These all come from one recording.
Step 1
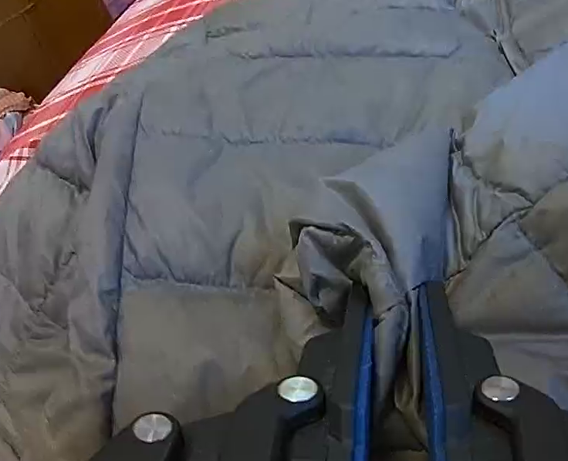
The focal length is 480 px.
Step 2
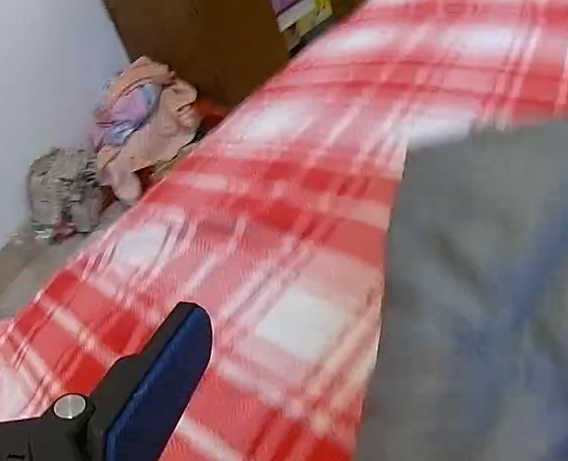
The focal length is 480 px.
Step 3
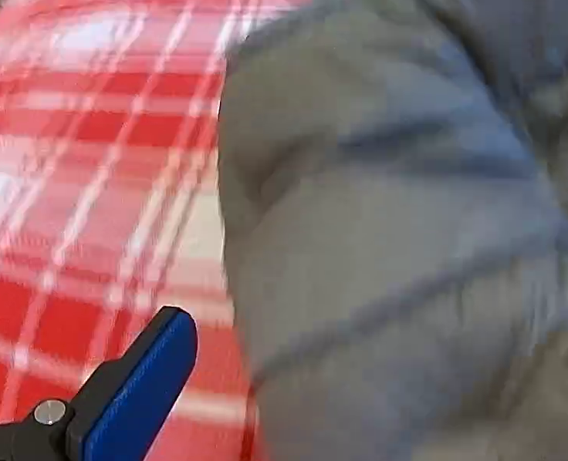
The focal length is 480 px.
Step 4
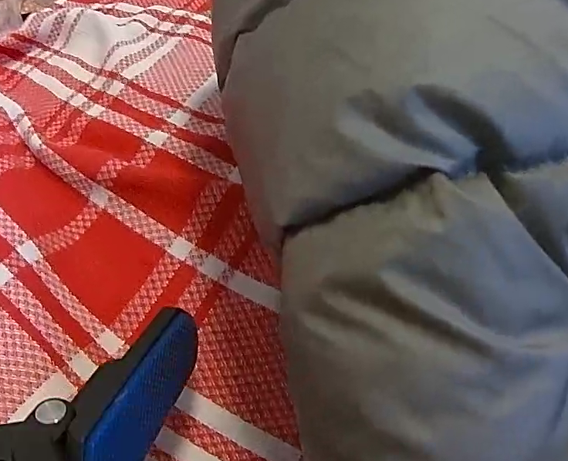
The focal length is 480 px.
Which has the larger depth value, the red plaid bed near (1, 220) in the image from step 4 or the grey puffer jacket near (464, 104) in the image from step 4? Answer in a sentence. Measured from the camera, the farther of the red plaid bed near (1, 220) in the image from step 4 and the grey puffer jacket near (464, 104) in the image from step 4 is the red plaid bed.
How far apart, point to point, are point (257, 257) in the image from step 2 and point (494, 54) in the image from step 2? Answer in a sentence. From point (257, 257) in the image from step 2 to point (494, 54) in the image from step 2 it is 28.9 centimeters.
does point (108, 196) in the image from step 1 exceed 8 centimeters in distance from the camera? yes
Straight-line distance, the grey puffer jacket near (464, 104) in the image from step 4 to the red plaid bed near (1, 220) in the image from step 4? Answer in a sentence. Between the grey puffer jacket near (464, 104) in the image from step 4 and the red plaid bed near (1, 220) in the image from step 4, the distance is 15.1 centimeters.
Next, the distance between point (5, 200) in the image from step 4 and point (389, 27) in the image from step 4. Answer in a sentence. The 3D distance between point (5, 200) in the image from step 4 and point (389, 27) in the image from step 4 comes to 14.4 centimeters.
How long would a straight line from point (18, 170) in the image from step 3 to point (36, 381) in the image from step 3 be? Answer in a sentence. Between point (18, 170) in the image from step 3 and point (36, 381) in the image from step 3, the distance is 13.7 centimeters.
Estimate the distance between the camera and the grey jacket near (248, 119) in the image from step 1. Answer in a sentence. The photo places the grey jacket near (248, 119) in the image from step 1 at a depth of 19.9 centimeters.
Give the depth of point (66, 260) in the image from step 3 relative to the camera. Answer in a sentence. The estimated depth of point (66, 260) in the image from step 3 from the camera is 21.5 centimeters.
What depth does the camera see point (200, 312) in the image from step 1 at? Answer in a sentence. The distance from the camera to point (200, 312) in the image from step 1 is 14.8 centimeters.
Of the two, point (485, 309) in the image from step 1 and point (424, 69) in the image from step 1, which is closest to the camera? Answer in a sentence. Of point (485, 309) in the image from step 1 and point (424, 69) in the image from step 1, the one in front from the camera's view is point (485, 309) in the image from step 1.
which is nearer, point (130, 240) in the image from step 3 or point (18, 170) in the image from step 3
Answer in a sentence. Comparing point (130, 240) in the image from step 3 with point (18, 170) in the image from step 3, the nearer to the camera is point (130, 240) in the image from step 3.
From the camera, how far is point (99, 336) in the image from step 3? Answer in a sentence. The distance from the camera to point (99, 336) in the image from step 3 is 18.9 centimeters.
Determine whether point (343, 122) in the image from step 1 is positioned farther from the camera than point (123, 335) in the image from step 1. yes
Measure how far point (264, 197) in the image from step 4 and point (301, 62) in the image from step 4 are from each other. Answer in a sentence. The distance of point (264, 197) in the image from step 4 from point (301, 62) in the image from step 4 is about 2.8 centimeters.
